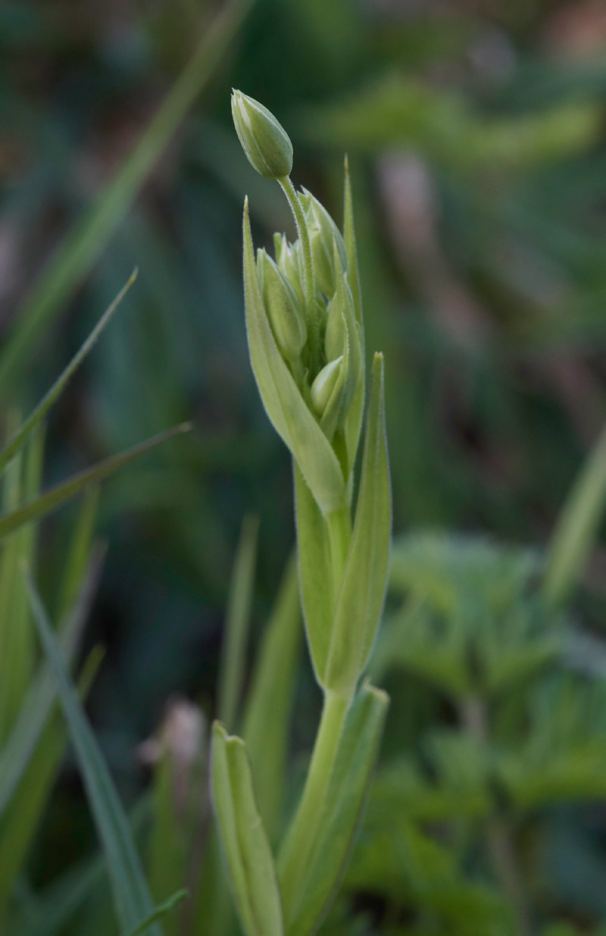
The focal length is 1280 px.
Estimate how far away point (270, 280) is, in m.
0.093
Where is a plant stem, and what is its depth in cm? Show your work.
Position in the image: (310, 801)
Opposite edges: (284, 917), (338, 696)
Apparent size = √((338 − 284)² + (917 − 696)²) = 228 px
Actual size ≈ 1.8 cm
Depth = focal length × actual size / apparent size = 1280 × 1.8 / 228 = 10.1 cm
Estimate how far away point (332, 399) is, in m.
0.095
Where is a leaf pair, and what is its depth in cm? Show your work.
Position in the image: (362, 565)
Opposite edges: (331, 689), (379, 355)
Apparent size = √((379 − 331)² + (689 − 355)²) = 337 px
Actual size ≈ 2.6 cm
Depth = focal length × actual size / apparent size = 1280 × 2.6 / 337 = 9.9 cm
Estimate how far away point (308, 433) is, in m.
0.095
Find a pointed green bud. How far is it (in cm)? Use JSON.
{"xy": [282, 308], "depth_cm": 9.3}
